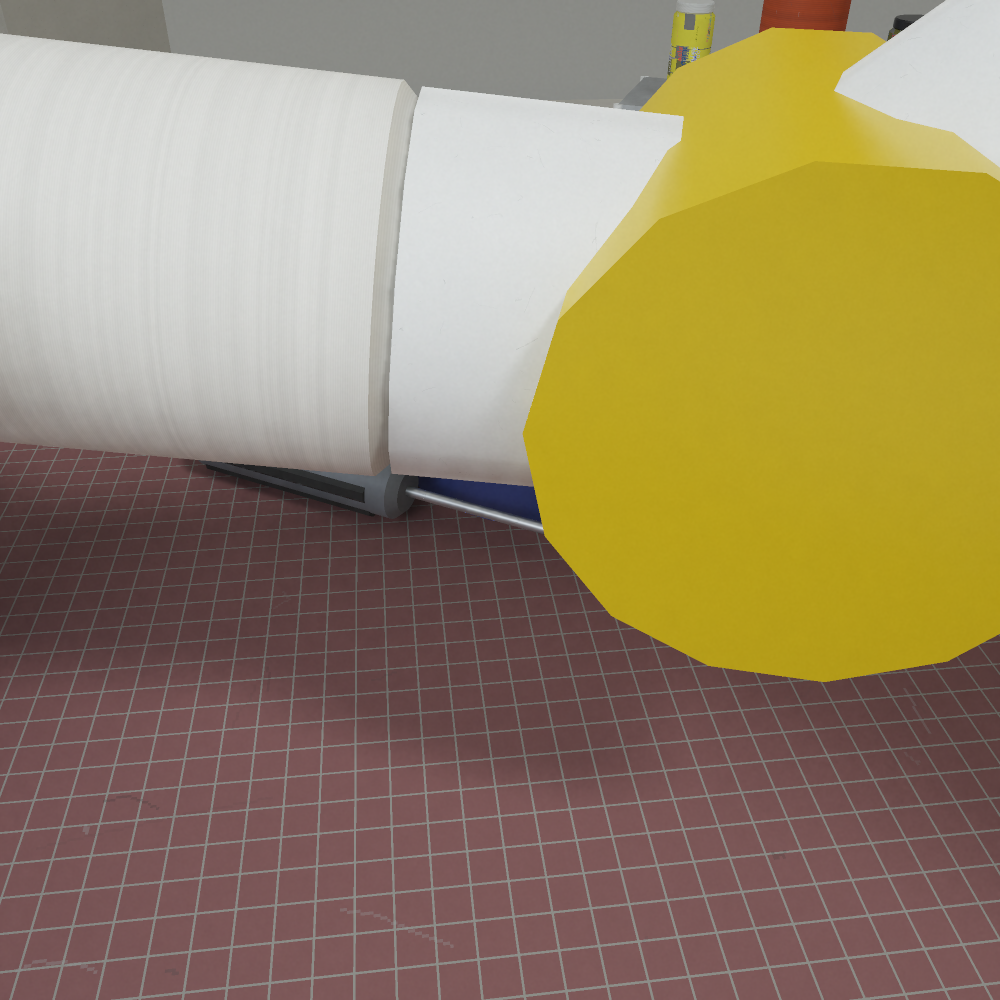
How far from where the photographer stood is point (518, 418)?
0.145m

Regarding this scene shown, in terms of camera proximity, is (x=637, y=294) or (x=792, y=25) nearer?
(x=637, y=294)

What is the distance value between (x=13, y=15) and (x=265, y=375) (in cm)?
499.2

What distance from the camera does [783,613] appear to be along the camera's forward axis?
0.149 meters

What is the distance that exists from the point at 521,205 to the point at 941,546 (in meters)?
0.079

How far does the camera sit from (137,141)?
0.132 metres

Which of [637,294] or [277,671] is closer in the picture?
[637,294]

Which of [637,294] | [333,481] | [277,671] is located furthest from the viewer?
[333,481]

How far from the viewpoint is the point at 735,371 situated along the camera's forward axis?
4.99 inches

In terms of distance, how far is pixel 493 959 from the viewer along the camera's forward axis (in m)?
0.186

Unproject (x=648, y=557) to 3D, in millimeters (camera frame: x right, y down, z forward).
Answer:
(23, 9, 148)

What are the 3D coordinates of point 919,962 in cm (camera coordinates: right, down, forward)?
(8.3, 9.2, 18.6)

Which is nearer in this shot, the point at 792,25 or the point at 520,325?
the point at 520,325

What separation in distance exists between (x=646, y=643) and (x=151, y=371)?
162 millimetres

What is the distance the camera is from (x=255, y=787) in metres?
0.219

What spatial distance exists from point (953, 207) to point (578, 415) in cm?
5.4

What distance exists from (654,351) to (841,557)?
4.4 cm

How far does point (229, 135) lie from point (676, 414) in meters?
0.075

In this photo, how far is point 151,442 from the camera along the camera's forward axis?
153 mm

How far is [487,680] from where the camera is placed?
247 millimetres

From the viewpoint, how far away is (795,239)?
0.115 meters

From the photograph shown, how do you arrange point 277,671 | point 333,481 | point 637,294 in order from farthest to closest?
point 333,481 → point 277,671 → point 637,294

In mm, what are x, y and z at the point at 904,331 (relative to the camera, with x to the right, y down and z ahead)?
(51, -21, 120)
